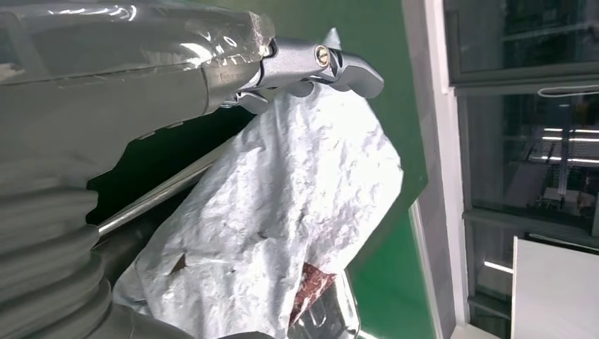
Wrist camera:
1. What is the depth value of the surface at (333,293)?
about 39.0 centimeters
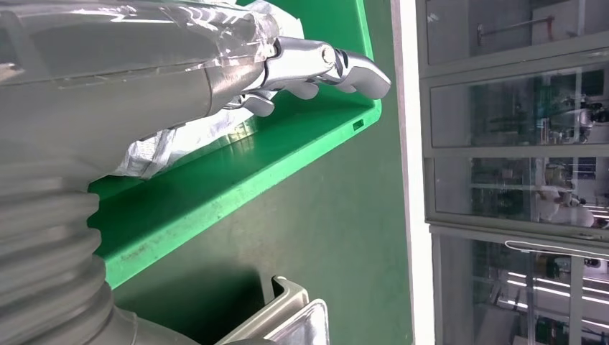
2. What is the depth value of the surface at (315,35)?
about 35.3 centimeters
